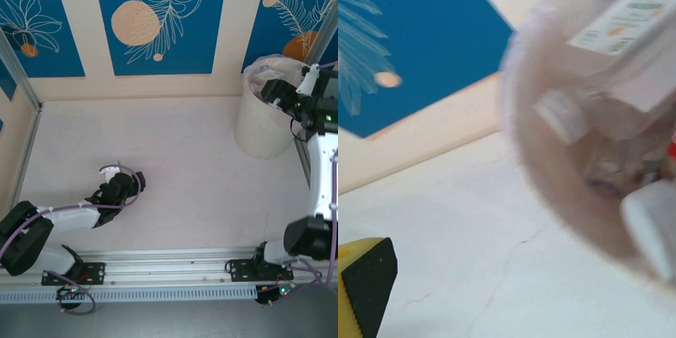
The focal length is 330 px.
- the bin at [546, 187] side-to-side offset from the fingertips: right: 0.6 centimeters
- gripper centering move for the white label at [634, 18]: right: 6.9 centimeters, up: 4.2 centimeters
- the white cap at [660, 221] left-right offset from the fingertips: right: 5.0 centimeters
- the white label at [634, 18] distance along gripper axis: 17.6 centimeters
